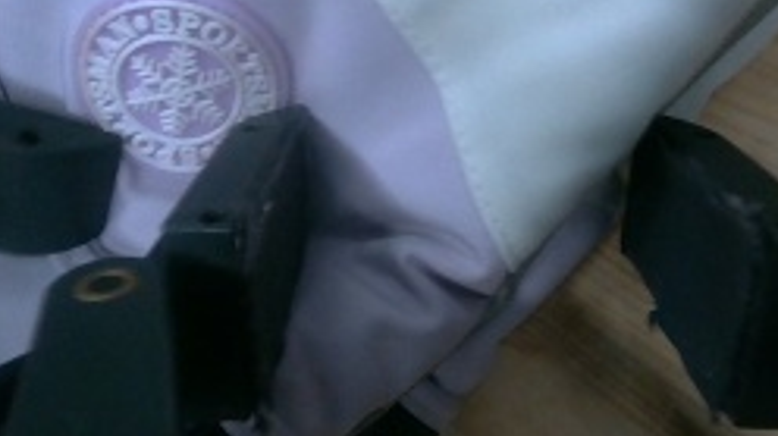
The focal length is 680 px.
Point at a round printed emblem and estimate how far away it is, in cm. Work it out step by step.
Location: (177, 64)
Edge pixels: (118, 131), (233, 15)
Size in the image = √((233 - 118)² + (131 - 15)²) = 163 px
Actual size ≈ 2.3 cm
Depth = focal length × actual size / size in the image = 680 × 2.3 / 163 = 9.6 cm
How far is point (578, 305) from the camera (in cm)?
11.2
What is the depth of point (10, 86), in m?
0.10
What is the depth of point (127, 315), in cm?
6.2
